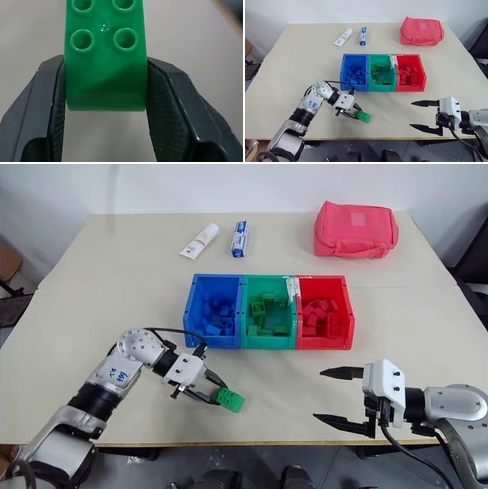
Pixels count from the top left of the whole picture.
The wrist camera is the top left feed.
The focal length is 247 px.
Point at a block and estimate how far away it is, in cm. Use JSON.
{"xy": [105, 43], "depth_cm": 8.8}
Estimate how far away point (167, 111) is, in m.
0.068
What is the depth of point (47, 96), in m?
0.066
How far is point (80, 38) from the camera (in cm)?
9.0
